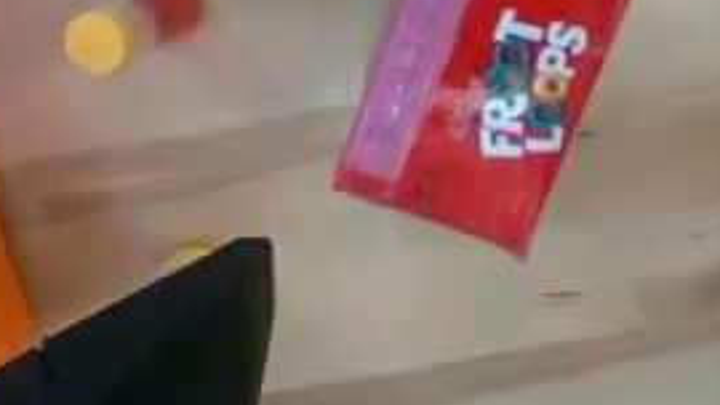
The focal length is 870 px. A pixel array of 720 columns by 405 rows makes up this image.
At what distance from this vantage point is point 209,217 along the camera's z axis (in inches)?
12.24

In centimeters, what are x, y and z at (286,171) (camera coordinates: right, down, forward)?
(-2.4, -1.1, 30.2)

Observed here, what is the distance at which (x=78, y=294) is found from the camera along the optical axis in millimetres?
327

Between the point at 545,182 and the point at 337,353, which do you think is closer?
the point at 545,182

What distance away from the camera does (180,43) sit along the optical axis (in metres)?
0.290

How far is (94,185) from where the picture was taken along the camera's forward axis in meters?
0.311

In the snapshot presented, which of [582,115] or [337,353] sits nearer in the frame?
[582,115]

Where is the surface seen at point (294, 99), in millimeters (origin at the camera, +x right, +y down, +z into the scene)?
(-21, -35, 293)

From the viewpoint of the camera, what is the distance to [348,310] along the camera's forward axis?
1.042 ft

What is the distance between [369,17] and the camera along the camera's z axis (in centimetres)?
28.1

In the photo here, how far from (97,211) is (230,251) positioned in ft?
0.741

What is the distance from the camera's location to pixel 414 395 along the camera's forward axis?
1.071 feet

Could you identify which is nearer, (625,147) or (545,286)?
(625,147)

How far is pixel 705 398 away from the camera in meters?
0.314

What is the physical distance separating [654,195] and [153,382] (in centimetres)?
24.4

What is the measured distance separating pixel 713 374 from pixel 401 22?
17.1 cm

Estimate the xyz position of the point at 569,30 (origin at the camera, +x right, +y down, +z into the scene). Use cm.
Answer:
(6.8, -5.5, 27.1)

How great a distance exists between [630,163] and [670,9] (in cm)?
5.4

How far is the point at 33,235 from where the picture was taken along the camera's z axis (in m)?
0.321

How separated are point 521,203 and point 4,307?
174 millimetres

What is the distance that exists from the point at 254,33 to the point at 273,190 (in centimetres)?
5.4
